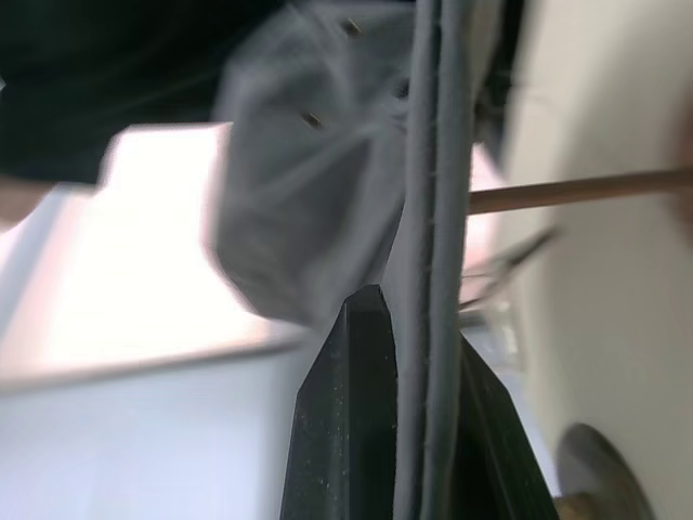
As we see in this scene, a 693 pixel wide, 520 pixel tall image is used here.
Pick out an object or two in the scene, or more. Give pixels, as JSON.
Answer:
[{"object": "brim", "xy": [428, 271]}]

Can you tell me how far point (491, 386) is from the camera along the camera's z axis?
71mm

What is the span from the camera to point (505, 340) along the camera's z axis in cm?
64.3

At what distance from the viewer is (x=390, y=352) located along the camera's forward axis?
6.7 centimetres

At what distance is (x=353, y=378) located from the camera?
0.06 metres

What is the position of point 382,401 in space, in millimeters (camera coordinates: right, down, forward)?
(5, 20, 61)

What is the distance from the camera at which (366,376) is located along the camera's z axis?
0.06 m

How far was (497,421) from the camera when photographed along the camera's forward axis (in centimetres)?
6.5

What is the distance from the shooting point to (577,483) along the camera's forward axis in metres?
0.46

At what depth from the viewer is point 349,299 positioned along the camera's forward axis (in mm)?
80

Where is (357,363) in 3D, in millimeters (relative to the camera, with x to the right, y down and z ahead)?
(2, 15, 65)
